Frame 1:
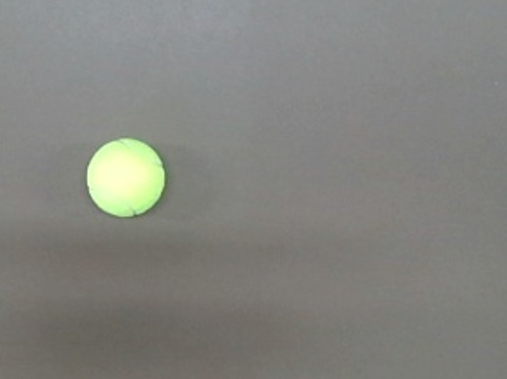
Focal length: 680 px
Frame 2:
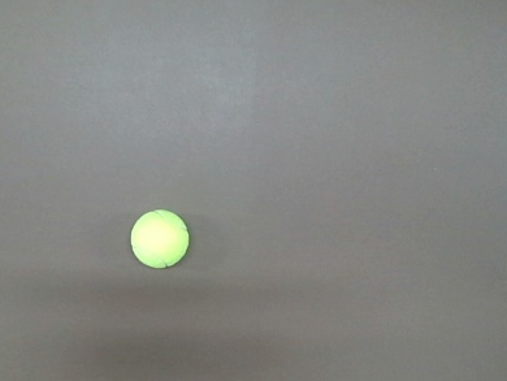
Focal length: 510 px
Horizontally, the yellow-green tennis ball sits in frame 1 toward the left.
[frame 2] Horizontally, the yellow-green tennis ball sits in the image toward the left.
